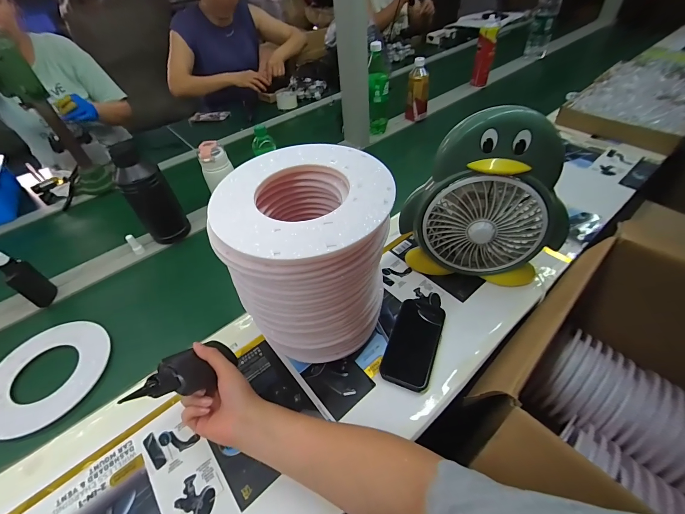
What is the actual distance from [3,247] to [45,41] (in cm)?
75.8

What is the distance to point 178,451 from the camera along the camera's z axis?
0.434m

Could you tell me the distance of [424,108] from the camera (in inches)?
43.41

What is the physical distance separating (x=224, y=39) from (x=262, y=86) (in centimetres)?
32.2

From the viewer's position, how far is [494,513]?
26.5 cm

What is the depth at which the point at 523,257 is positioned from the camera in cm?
54.3

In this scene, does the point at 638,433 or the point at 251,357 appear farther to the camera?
the point at 638,433

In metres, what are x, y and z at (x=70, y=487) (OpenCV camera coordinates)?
(-0.359, 0.304, 0.412)

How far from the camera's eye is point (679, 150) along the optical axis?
3.389 feet

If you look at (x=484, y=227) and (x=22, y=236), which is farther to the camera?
(x=22, y=236)

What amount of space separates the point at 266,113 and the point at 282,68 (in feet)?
0.732

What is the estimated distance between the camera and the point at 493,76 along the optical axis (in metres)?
1.778

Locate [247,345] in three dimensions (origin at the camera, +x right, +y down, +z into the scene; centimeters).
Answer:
(-16.2, 15.1, 53.3)

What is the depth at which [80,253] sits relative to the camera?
92.9 cm

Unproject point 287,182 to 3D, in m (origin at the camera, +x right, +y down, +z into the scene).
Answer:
(-0.066, -0.090, 0.376)

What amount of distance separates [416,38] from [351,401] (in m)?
2.084

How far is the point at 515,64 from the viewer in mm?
1671

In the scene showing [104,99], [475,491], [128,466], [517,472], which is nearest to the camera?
[475,491]

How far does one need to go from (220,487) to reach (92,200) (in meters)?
0.896

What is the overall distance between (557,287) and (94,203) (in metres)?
1.197

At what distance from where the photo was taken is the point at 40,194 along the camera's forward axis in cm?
93.8

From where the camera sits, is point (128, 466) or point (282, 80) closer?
point (128, 466)

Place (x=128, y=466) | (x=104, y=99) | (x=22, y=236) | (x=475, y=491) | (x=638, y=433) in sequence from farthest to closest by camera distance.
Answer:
(x=104, y=99) → (x=22, y=236) → (x=638, y=433) → (x=128, y=466) → (x=475, y=491)
